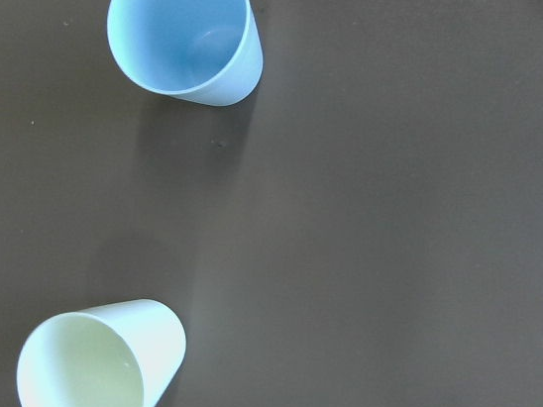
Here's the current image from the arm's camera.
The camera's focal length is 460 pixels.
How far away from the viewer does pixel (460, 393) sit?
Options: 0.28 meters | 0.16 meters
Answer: 0.28 meters
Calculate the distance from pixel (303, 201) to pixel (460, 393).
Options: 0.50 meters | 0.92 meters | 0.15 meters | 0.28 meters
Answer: 0.15 meters
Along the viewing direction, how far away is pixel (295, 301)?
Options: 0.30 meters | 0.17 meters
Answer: 0.30 meters
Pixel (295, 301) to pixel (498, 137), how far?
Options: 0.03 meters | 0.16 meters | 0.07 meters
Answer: 0.16 meters
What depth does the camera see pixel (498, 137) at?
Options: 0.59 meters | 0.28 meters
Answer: 0.28 meters
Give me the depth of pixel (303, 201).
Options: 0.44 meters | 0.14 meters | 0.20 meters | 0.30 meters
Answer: 0.30 meters
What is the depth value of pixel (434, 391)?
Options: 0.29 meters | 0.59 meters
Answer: 0.29 meters
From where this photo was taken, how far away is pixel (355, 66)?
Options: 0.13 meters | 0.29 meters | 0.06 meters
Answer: 0.29 meters
